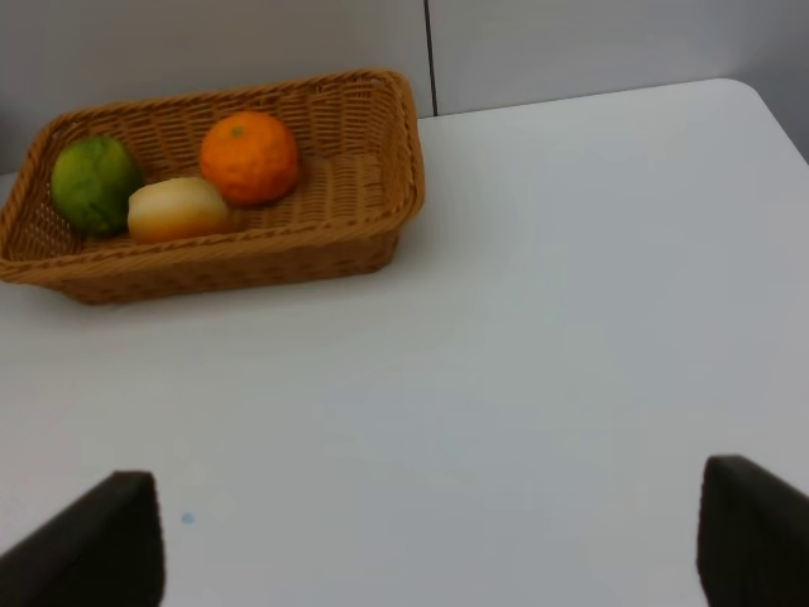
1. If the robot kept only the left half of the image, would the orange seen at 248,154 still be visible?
yes
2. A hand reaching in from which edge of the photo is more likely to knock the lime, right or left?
left
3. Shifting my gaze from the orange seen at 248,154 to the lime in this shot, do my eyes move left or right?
left
